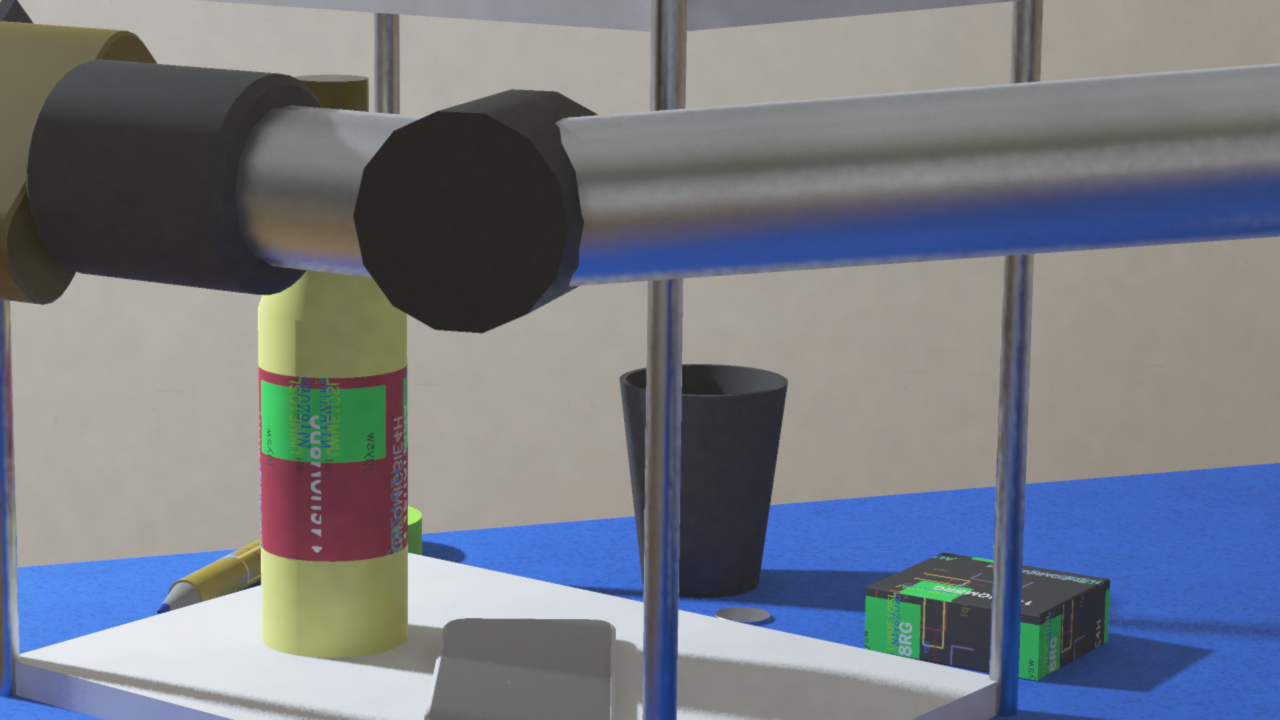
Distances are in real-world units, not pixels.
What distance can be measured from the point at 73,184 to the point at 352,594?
397 millimetres

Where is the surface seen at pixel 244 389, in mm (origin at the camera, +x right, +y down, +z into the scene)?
(-500, 37, 3759)

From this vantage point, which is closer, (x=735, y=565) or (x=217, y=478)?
(x=735, y=565)

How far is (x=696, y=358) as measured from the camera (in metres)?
3.86

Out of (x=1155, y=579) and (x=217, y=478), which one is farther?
(x=217, y=478)

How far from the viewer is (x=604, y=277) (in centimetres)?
78.9

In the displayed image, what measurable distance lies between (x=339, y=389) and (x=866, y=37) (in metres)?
2.71

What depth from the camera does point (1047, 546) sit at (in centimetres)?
145.0

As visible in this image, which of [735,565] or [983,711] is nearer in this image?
[983,711]

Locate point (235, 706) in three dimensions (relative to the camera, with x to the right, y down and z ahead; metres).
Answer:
(-0.154, 0.132, 1.133)

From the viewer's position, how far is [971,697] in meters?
1.16

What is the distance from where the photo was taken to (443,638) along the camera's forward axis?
1.20 m

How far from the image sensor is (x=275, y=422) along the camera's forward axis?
1189 mm

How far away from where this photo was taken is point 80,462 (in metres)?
3.74

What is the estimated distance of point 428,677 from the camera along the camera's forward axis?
1.17m

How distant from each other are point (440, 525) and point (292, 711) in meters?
2.72

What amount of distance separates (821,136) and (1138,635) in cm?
58.1

